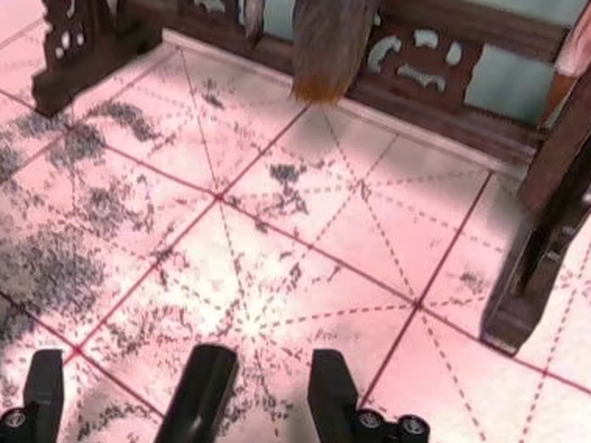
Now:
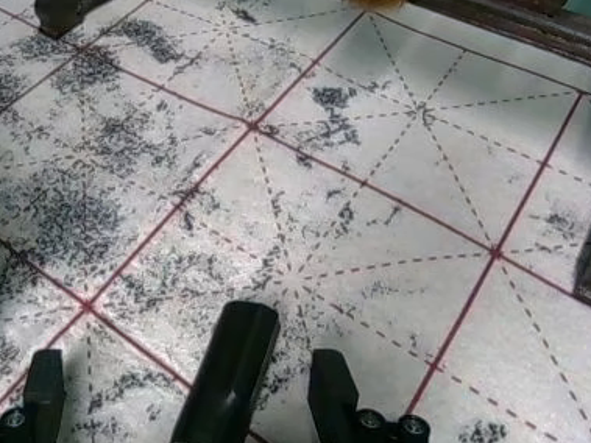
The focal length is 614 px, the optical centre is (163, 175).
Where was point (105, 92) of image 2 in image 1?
[92, 166]
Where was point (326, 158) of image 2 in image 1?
[280, 225]
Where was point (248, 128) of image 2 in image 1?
[215, 199]
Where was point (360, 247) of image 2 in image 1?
[307, 300]
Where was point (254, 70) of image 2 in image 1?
[221, 149]
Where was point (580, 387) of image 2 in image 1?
[481, 414]
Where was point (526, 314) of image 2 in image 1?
[440, 355]
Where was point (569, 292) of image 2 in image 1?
[476, 337]
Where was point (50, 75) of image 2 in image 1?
[44, 150]
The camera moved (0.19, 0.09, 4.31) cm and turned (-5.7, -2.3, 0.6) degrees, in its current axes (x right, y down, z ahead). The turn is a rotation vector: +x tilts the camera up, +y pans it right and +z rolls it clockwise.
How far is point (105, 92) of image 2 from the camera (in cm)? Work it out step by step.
Same point in image 1: (92, 166)
Lens distortion: small
Without the rotation = (92, 166) rotated by (5.7, 2.3, -0.6) degrees = (116, 105)
Disparity in y = 105 - 92 = 13 px
Pixels from centre = 105 - 175 = -70 px
Depth = (focal length * move down - pixels from centre * move ahead) / disparity = (614 * 0.09 - (-70) * 4.31) / 13 = (55.26 - (-301.7)) / 13 = 356.96 / 13 = 27.5 cm
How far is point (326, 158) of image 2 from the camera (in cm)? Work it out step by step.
Same point in image 1: (280, 225)
Lens distortion: small
Without the rotation = (280, 225) rotated by (5.7, 2.3, -0.6) degrees = (306, 163)
Disparity in x = 306 - 326 = -20 px
Pixels from centre = 306 - 163 = 143 px
Depth = (focal length * move right - pixels from centre * move ahead) / disparity = (614 * 0.19 - 143 * 4.31) / (-20) = (116.66 - 616.33) / (-20) = -499.67 / (-20) = 25.0 cm
